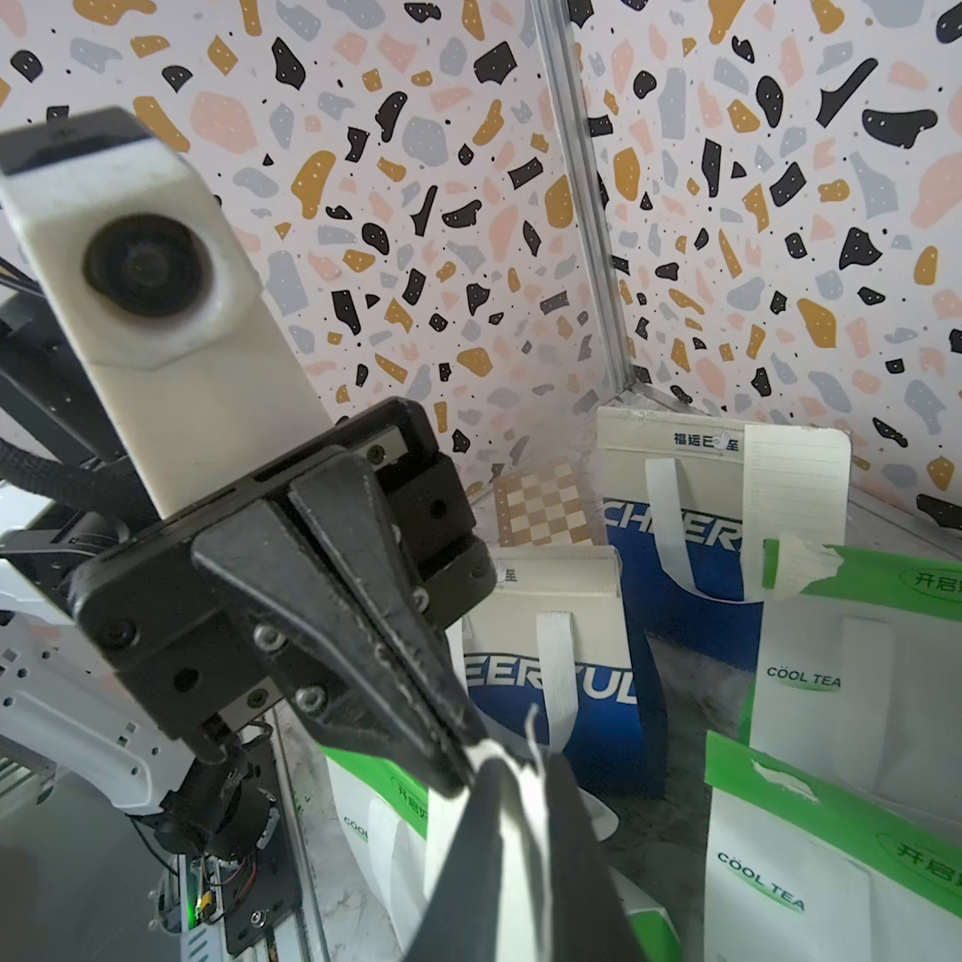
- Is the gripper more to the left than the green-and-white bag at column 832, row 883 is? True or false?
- True.
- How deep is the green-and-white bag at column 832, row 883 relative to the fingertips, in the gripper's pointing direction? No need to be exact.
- 7 cm.
